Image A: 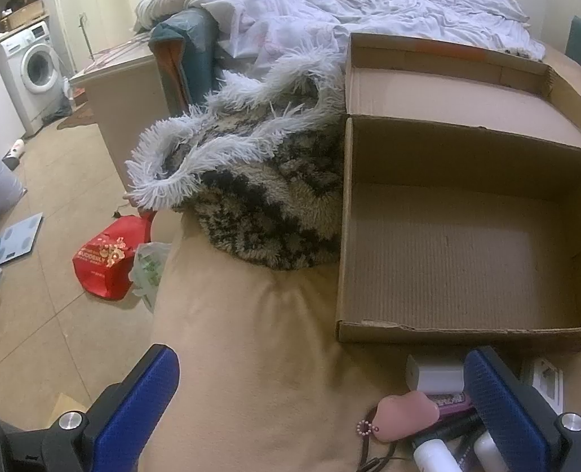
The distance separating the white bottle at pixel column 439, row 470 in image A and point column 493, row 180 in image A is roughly 29.7 cm.
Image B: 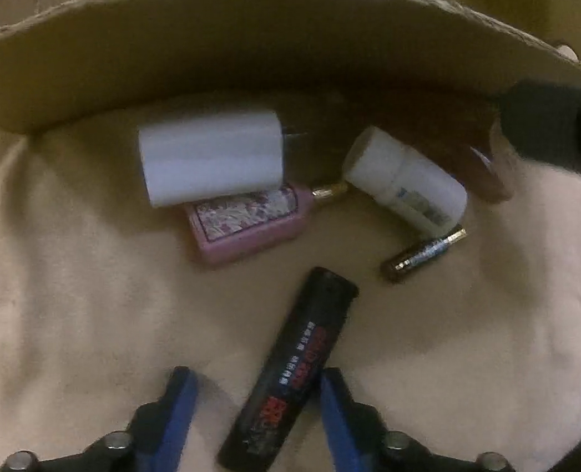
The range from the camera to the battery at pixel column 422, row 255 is 13.1 cm.
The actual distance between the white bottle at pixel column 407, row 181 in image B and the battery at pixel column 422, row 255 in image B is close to 3.2 cm.
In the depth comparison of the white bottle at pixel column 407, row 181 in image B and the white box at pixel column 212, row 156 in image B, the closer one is the white box.
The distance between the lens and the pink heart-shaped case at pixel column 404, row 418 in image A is 23.5 cm.
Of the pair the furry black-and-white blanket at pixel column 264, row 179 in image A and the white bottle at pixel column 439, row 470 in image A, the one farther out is the furry black-and-white blanket.
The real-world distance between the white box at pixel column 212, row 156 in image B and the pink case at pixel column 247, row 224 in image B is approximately 2.8 cm.
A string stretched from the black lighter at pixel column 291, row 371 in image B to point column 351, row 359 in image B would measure 2.6 cm.
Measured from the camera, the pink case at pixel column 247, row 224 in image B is 11.5 cm away.
